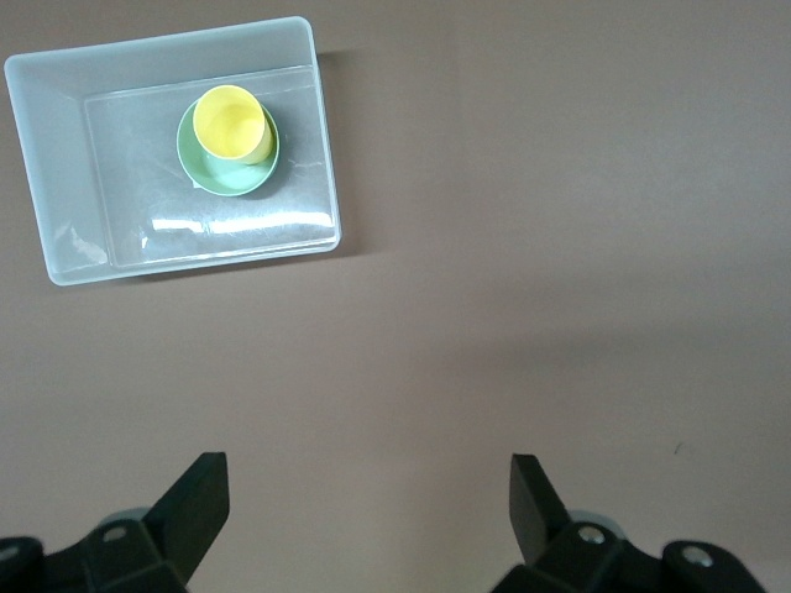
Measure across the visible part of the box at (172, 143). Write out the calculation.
Real span ≈ 25.4 cm
Opposite edges: (157, 38), (190, 269)
Apparent span = √((190 − 157)² + (269 − 38)²) = 233 px
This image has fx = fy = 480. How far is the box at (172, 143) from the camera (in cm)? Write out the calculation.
Depth = focal length × real span / apparent span = 480 × 25.4 / 233 = 52.3 cm
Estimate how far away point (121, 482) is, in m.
0.636
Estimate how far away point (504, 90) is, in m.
0.584
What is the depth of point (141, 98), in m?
0.586
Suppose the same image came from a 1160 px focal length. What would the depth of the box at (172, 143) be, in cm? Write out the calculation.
Depth = focal length × real span / apparent span = 1160 × 25.4 / 233 = 126.5 cm
